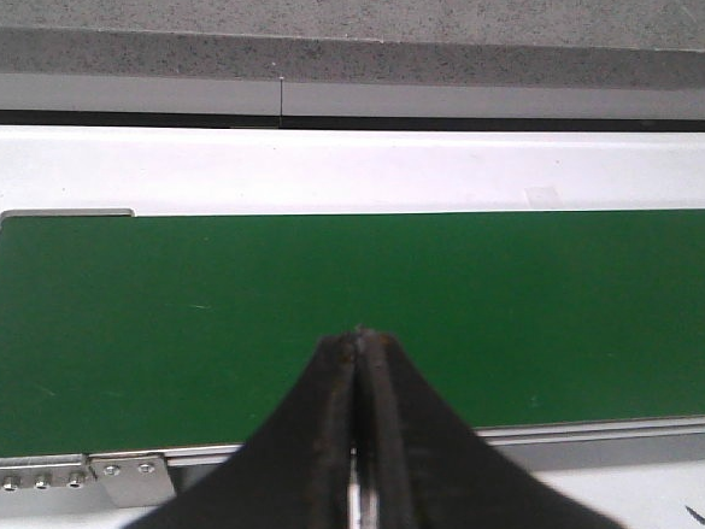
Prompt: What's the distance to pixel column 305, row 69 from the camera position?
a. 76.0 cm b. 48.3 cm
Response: b

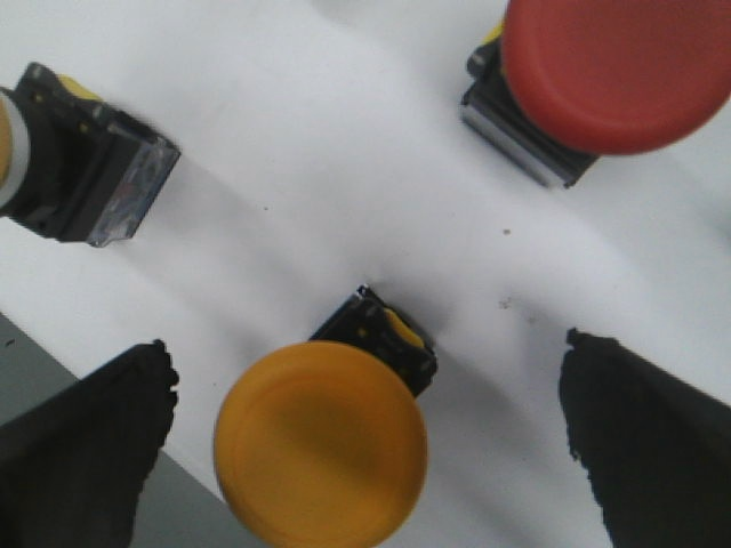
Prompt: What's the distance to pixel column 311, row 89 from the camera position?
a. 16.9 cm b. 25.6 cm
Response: a

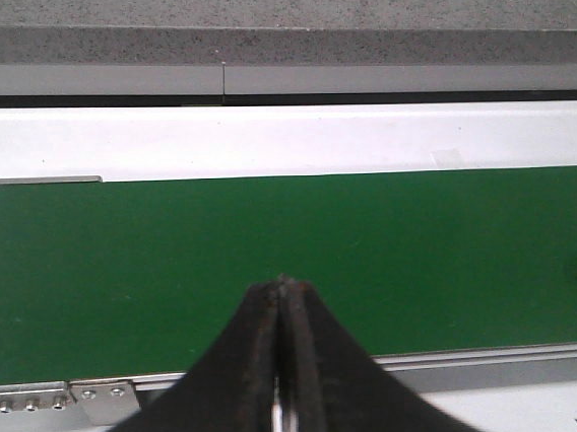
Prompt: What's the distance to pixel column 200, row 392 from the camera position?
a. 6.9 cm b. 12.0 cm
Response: a

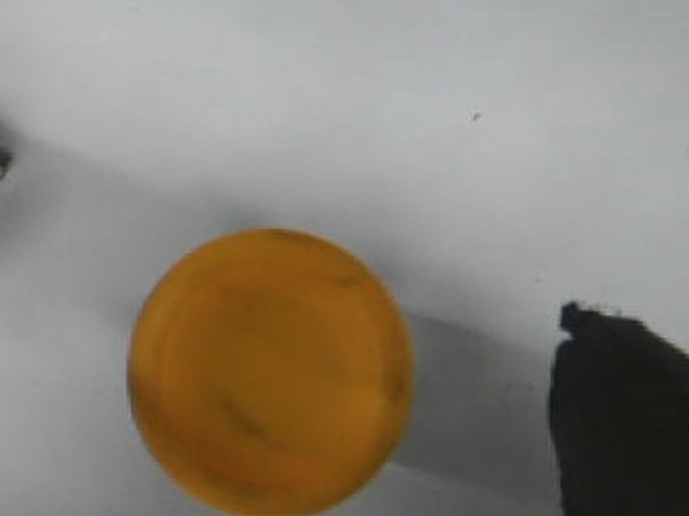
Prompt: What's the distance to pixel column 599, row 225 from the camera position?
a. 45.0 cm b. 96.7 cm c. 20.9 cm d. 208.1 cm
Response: c

